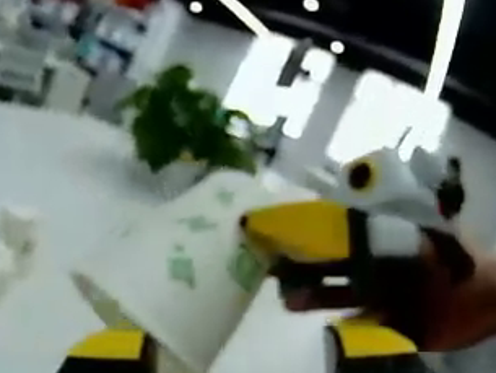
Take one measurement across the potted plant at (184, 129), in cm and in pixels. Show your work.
Physical span ~ 27.2 cm
Opposite edges: (135, 147), (236, 111)
Span in pixels = sqrt((236 - 135)**2 + (147 - 111)**2) = 107 px
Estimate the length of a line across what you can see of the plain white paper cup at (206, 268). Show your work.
Physical span ~ 5.3 cm
Opposite edges: (136, 220), (252, 299)
Span in pixels = sqrt((252 - 136)**2 + (299 - 220)**2) = 140 px
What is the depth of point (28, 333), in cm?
28.7
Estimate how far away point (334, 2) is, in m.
4.141
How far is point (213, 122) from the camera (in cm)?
82.0
